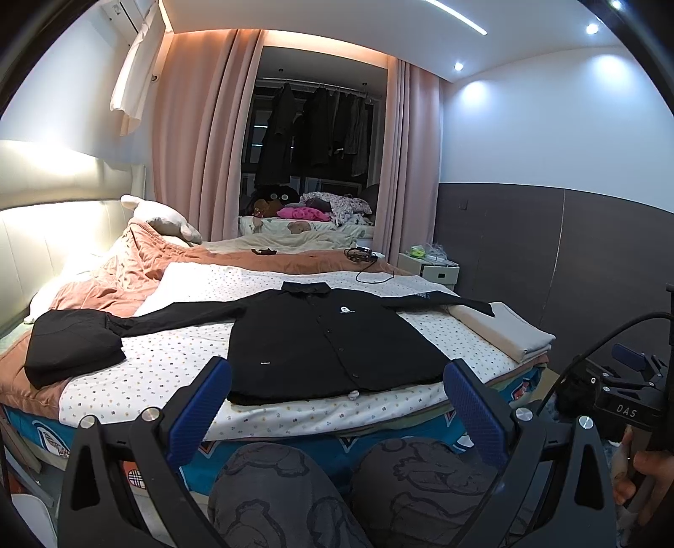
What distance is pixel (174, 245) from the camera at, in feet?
3.7
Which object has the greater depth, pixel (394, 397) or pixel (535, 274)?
pixel (535, 274)
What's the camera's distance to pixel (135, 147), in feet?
4.3
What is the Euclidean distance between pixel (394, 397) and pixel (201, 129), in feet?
6.6
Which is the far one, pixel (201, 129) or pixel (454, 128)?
pixel (454, 128)
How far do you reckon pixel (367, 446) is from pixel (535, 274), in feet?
5.2
